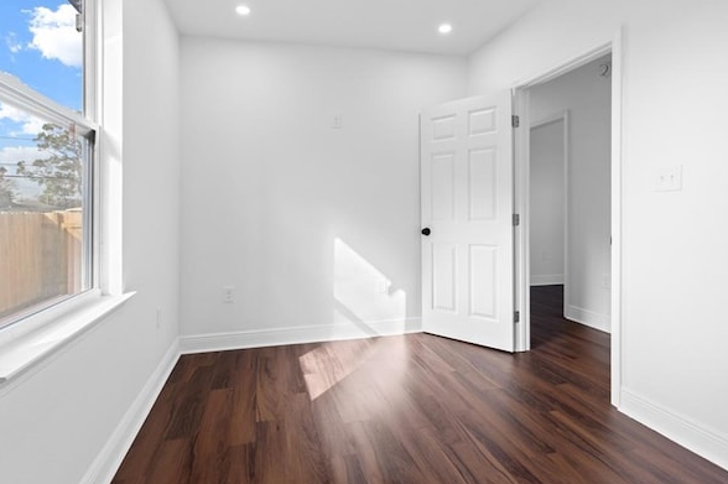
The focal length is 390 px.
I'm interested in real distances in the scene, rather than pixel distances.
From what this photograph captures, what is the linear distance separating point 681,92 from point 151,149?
9.20 ft

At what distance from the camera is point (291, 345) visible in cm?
335

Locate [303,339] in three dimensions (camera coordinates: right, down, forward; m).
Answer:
(-0.53, 0.86, 3.43)

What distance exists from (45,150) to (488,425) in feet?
7.48

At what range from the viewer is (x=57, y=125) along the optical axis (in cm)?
142

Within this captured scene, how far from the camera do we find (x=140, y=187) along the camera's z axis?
2.06 meters

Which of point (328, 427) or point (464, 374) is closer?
point (328, 427)

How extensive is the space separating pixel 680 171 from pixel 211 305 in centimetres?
320

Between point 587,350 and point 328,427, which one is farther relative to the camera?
point 587,350

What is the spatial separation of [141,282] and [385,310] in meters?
2.12

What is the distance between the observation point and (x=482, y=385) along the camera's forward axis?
2.55 meters

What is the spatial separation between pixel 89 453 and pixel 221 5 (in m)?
2.79

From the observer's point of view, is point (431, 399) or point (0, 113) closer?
point (0, 113)

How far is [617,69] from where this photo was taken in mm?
2260

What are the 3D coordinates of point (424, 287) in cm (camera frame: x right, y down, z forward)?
(55, 43, 367)

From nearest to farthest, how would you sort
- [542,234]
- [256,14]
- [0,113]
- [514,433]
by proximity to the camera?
[0,113]
[514,433]
[256,14]
[542,234]

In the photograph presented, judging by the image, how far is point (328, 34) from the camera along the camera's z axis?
3222mm

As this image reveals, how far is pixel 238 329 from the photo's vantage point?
3.30m

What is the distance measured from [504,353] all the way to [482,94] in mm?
2225

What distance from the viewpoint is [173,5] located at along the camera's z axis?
272cm

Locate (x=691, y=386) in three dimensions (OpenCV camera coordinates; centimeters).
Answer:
(155, 69, 191)

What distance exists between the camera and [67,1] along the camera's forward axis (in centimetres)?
151

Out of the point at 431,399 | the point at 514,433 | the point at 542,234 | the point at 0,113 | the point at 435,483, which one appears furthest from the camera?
the point at 542,234
